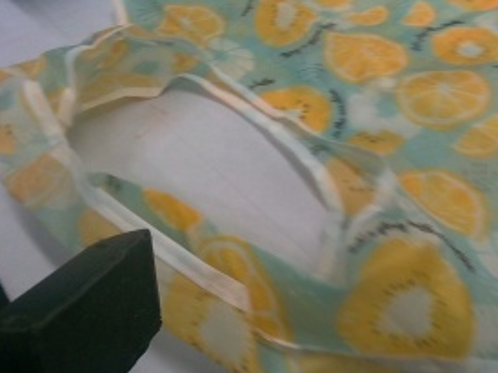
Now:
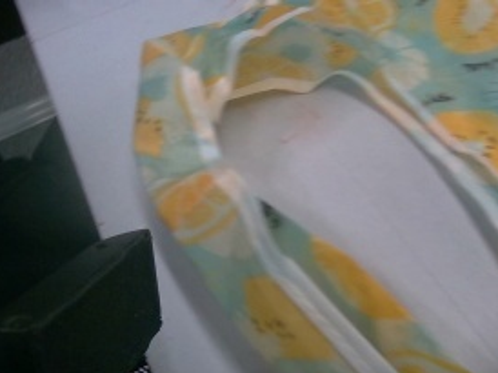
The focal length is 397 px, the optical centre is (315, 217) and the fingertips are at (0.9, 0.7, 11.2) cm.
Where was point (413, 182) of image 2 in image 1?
[244, 147]
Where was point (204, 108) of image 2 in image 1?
[49, 110]
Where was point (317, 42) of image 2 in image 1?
[163, 57]
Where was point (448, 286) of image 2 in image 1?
[273, 216]
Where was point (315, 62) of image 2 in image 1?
[162, 72]
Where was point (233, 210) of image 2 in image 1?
[66, 173]
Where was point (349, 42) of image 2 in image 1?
[184, 51]
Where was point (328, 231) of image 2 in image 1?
[169, 190]
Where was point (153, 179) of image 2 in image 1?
[6, 169]
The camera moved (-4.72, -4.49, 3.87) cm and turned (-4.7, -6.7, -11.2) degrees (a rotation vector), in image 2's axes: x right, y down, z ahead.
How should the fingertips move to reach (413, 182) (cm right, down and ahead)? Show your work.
Same point in image 1: (244, 147)
Lens distortion: small
Without the rotation = (244, 147) rotated by (4.7, 6.7, 11.2) degrees = (308, 106)
Parallax in x = 308 - 413 = -105 px
Pixels from centre = 308 - 315 = -7 px
Depth = (focal length * move right - pixels from centre * move ahead) / parallax = (397 * (-4.72) - (-7) * 3.87) / (-105) = (-1873.84 - (-27.09)) / (-105) = -1846.75 / (-105) = 17.6 cm
Right of the camera = (x - centre x) * depth / focal length = (413 - 315) * 17.6 / 397 = 4.3 cm
Down from the camera = (y - centre y) * depth / focal length = (182 - 217) * 17.6 / 397 = -1.6 cm
From the fingertips = (right, down, depth) - fingertips = (4.3, -1.6, 17.6) - (0.9, 0.7, 11.2) = (3.4, -2.3, 6.4) cm
Would closing now pinch that exact spot? no
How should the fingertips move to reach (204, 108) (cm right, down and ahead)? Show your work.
Same point in image 1: (49, 110)
Lens distortion: small
Without the rotation = (49, 110) rotated by (4.7, 6.7, 11.2) degrees = (132, 39)
Parallax in x = 132 - 204 = -72 px
Pixels from centre = 132 - 315 = -183 px
Depth = (focal length * move right - pixels from centre * move ahead) / parallax = (397 * (-4.72) - (-183) * 3.87) / (-72) = (-1873.84 - (-708.21)) / (-72) = -1165.63 / (-72) = 16.2 cm
Right of the camera = (x - centre x) * depth / focal length = (204 - 315) * 16.2 / 397 = -4.5 cm
Down from the camera = (y - centre y) * depth / focal length = (108 - 217) * 16.2 / 397 = -4.4 cm
From the fingertips = (right, down, depth) - fingertips = (-4.5, -4.4, 16.2) - (0.9, 0.7, 11.2) = (-5.4, -5.1, 5.0) cm
Would closing now pinch that exact spot? no
